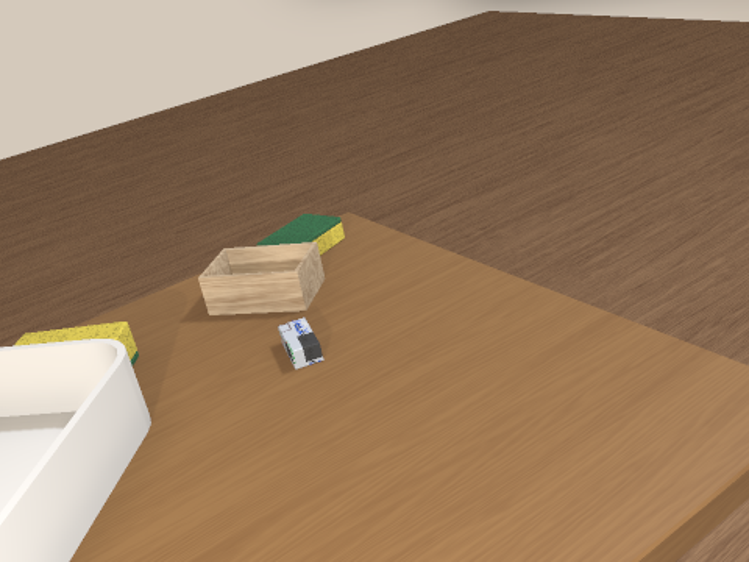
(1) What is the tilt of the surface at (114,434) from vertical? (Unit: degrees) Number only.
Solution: 0
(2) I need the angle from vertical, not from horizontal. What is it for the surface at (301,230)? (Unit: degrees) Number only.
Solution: 90
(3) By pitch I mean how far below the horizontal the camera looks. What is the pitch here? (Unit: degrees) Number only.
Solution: 26
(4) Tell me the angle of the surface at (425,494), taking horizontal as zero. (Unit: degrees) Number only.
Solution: 0
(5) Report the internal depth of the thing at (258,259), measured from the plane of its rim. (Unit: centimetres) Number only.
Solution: 4
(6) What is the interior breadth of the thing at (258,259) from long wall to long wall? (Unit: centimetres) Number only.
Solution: 6
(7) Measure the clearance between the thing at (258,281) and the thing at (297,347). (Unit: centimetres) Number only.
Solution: 5
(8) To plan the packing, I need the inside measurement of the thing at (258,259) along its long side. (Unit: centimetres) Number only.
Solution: 10
